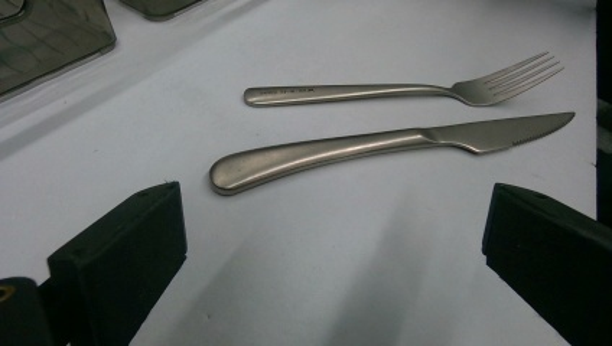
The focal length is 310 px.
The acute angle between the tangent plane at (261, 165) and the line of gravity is 89°.
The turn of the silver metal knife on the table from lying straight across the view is 16°.
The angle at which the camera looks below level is 54°.
